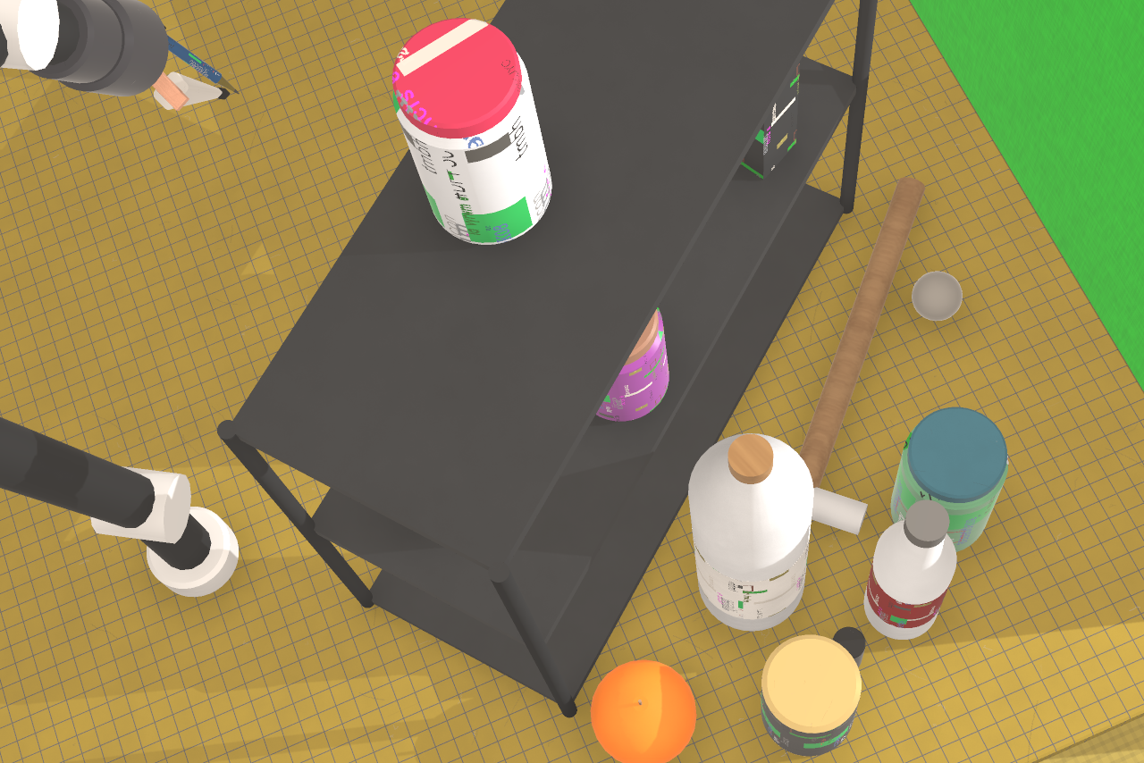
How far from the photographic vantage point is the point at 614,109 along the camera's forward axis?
1.117m

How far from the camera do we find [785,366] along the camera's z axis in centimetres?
148.9

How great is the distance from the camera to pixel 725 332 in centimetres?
149.4

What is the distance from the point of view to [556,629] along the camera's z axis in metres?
1.411

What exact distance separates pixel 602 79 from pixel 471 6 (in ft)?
1.870

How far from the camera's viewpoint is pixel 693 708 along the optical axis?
133.7 centimetres

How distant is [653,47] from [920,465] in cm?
38.6

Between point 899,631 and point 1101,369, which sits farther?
point 1101,369

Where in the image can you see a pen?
[198, 64]

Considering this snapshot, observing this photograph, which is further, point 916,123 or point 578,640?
point 916,123

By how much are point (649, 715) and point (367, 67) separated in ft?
2.284

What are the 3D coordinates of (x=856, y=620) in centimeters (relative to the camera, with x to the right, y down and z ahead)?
(23.2, 19.5, 140.1)

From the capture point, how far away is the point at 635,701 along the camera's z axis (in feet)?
4.321

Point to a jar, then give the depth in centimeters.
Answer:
(953, 470), 128.8 centimeters

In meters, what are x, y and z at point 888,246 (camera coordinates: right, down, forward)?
(0.276, -0.118, 1.494)

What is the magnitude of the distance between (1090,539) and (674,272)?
530mm

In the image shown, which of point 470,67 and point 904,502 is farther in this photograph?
point 904,502

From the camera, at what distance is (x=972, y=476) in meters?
1.285

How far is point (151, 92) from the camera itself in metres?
1.658
